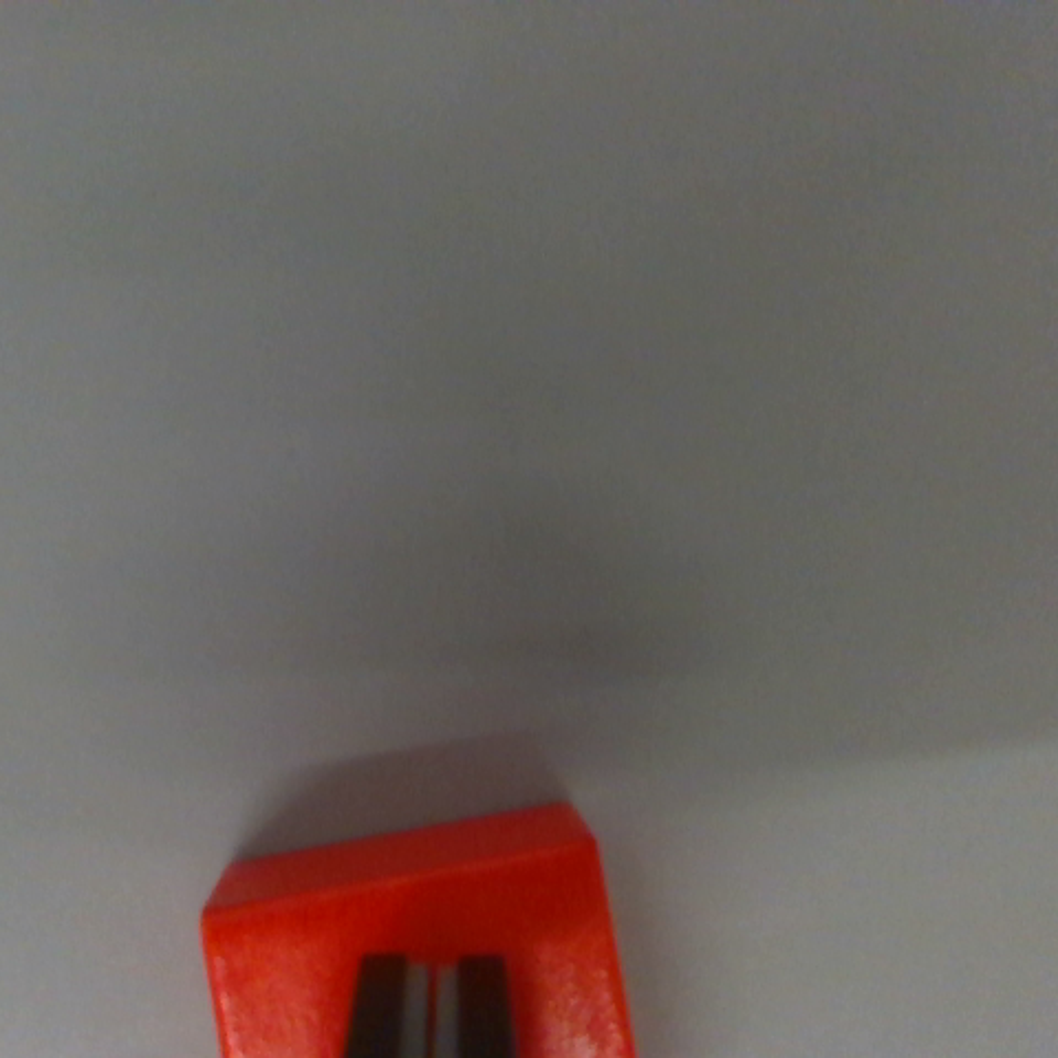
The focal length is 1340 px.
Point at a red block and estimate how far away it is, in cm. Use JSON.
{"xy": [508, 882], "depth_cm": 14.8}
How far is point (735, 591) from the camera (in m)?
0.167
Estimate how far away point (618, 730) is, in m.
0.167
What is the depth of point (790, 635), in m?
0.168
